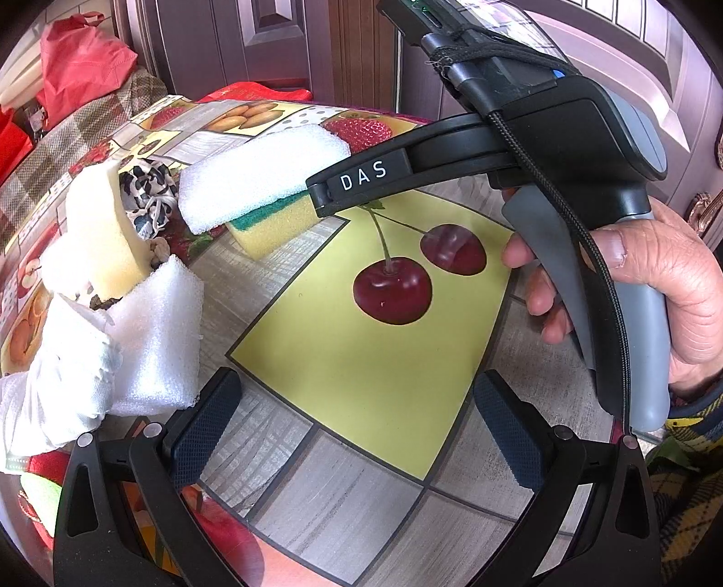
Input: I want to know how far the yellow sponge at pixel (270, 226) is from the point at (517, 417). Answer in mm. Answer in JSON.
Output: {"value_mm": 135}
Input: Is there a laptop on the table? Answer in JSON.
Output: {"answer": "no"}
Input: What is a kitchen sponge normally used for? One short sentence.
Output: It is used for washing dishes and wiping surfaces.
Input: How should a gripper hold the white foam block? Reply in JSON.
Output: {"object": "white foam block", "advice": "Grip it gently by opposite sides, as foam squashes and tears easily."}
